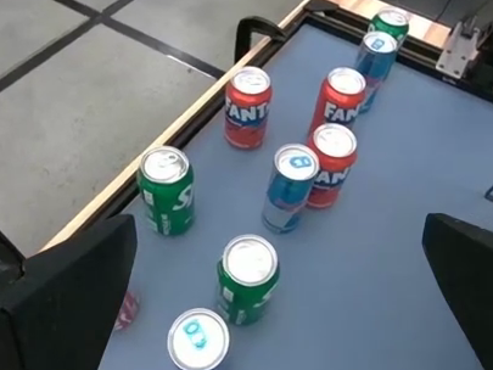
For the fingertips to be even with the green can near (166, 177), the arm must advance 32.4 cm.
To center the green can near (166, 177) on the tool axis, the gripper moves 10.3 cm left and 11.5 cm down.
